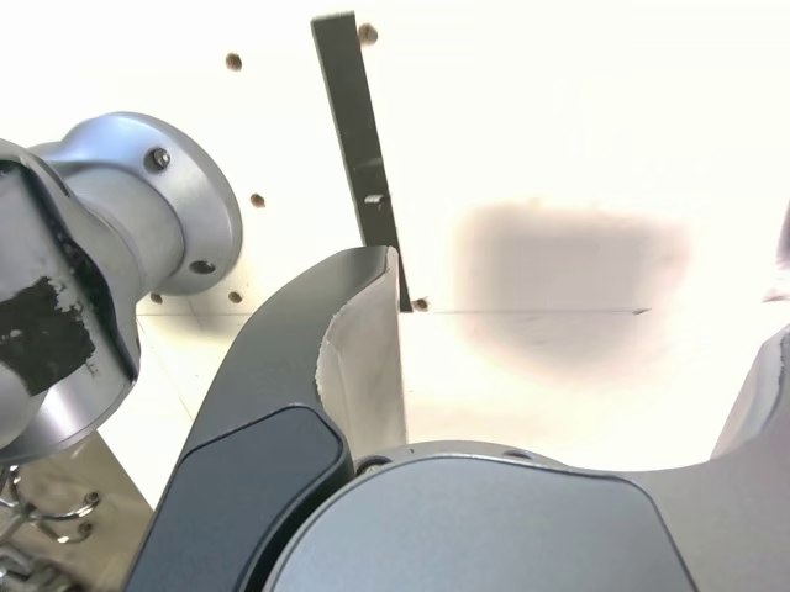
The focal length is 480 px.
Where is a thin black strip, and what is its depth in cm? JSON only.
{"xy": [364, 149], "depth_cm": 22.7}
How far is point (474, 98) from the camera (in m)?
0.204
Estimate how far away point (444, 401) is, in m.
0.307
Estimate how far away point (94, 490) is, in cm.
205.1
